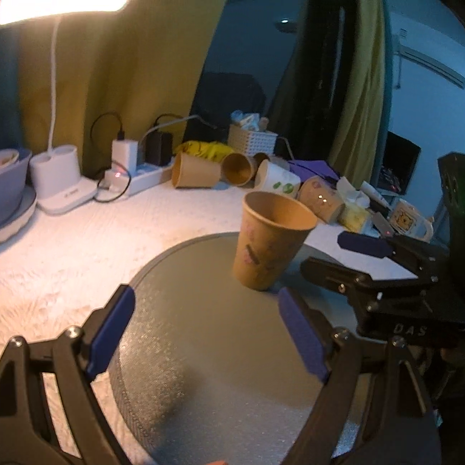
> How long is the cup please, in mm?
101
> Which is the closer of the two, the mat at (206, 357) or the cup?
mat
